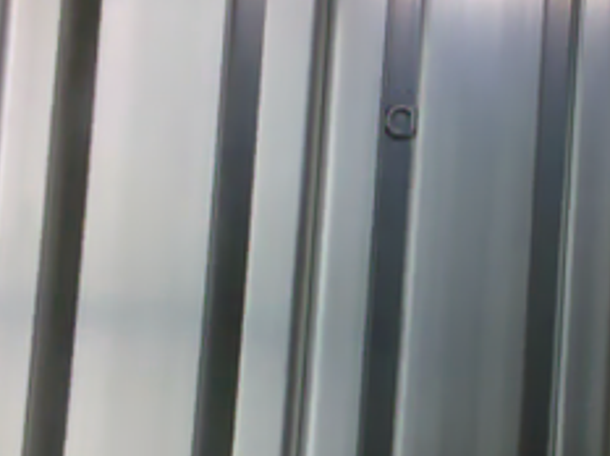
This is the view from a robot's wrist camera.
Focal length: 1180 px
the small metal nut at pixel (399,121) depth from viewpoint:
297 mm.
